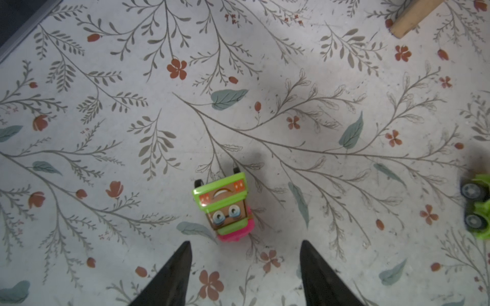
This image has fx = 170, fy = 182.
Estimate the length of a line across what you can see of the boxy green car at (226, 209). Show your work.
Real size ~ 3.8 cm
Opposite edges: (217, 180), (237, 240)
Apparent size = sqrt((237 - 217)**2 + (240 - 180)**2) = 63 px
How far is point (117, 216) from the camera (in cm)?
13.0
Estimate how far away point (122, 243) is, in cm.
12.7
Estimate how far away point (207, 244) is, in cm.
12.9
